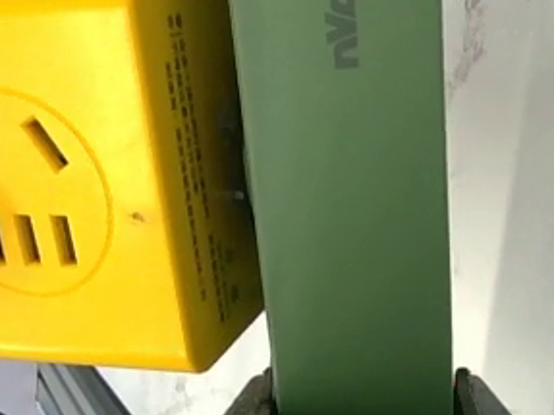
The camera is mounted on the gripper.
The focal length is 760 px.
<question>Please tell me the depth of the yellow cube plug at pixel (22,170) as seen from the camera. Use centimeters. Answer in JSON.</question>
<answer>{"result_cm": 11.3}</answer>
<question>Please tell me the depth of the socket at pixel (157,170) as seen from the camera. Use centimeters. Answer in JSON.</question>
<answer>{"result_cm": 10.5}</answer>
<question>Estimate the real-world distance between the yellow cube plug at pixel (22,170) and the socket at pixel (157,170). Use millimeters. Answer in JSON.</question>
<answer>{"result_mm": 21}</answer>
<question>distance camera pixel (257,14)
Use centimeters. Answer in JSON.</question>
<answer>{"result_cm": 10.1}</answer>
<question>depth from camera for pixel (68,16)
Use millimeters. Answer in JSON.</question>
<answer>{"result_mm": 103}</answer>
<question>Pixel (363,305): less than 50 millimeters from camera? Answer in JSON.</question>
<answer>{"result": false}</answer>
